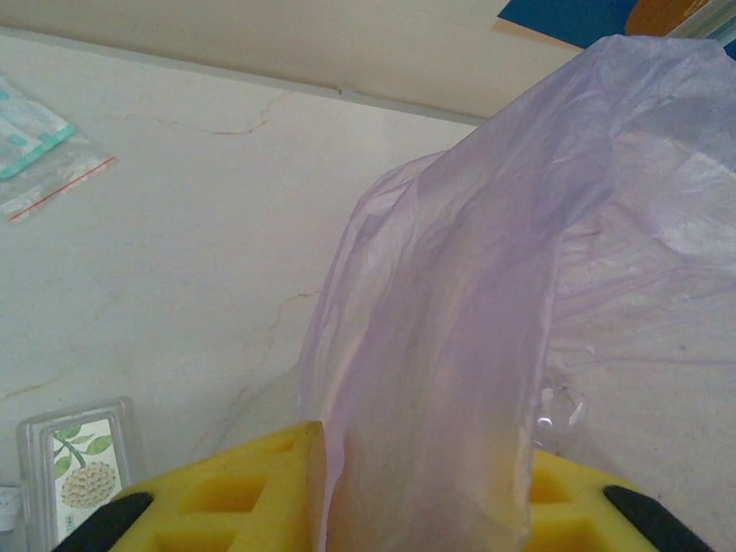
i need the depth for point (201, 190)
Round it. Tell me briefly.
Estimated at 15 in.
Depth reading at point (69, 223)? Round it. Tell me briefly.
It's roughly 13 in from the lens.
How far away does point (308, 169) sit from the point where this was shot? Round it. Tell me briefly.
Depth: 18 in.
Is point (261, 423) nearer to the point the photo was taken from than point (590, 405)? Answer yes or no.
no
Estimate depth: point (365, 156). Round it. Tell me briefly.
That's 19 in.
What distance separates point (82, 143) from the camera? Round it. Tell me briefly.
Around 14 in.
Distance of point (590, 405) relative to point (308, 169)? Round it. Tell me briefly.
My estimate is 13 in.
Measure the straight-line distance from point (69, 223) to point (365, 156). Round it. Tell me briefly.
approx 11 in
